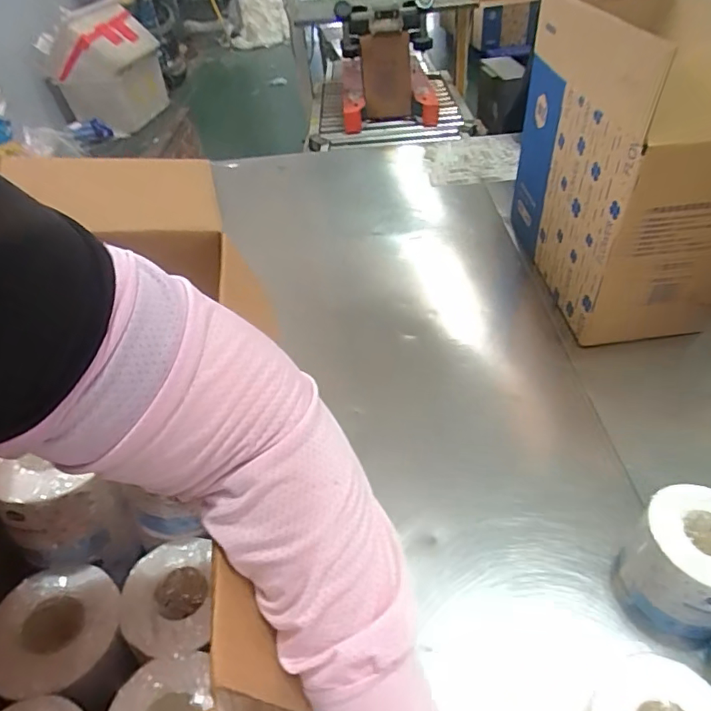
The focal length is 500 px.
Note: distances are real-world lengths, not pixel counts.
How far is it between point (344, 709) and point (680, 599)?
13.85 inches

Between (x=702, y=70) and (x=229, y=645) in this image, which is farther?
(x=702, y=70)

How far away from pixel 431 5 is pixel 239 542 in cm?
199.1

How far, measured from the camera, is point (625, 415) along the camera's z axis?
28.25 inches

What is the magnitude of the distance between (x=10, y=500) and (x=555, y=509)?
1.818 feet

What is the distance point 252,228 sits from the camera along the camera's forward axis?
39.60 inches

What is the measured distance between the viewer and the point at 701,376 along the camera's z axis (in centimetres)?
74.4

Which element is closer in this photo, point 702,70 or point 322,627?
point 322,627

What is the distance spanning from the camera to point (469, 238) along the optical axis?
105.1 cm

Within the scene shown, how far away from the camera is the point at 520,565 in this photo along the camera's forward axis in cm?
56.1

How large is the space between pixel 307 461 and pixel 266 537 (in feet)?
0.136

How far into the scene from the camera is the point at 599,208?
0.661m

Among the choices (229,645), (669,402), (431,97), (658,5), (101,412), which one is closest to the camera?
(101,412)

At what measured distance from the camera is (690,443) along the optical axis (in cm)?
70.6

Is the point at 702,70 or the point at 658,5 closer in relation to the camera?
the point at 702,70

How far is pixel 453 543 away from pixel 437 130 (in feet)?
6.137

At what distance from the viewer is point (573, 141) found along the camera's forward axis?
2.341 feet

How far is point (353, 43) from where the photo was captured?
1797mm

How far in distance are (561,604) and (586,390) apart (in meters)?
0.314

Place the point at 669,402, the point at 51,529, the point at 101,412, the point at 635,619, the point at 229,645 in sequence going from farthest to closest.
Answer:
the point at 669,402 > the point at 635,619 > the point at 51,529 > the point at 229,645 > the point at 101,412

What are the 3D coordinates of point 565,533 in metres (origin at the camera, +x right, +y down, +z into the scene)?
(0.244, 0.201, 0.588)

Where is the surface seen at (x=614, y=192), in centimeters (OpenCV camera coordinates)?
(33.8, -21.5, 62.3)

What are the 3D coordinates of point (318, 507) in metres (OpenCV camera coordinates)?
(-0.018, 0.076, 0.265)
